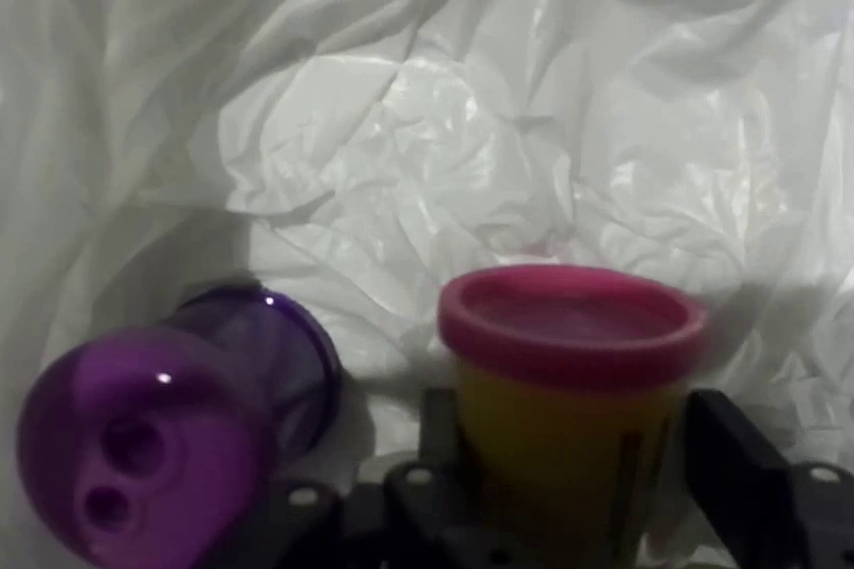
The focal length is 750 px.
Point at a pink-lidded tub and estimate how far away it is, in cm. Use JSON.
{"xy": [571, 410], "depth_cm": 13.4}
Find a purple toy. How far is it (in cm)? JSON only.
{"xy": [187, 425], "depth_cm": 12.5}
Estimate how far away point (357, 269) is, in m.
0.17
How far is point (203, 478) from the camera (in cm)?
12.7
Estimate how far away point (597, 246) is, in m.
0.16
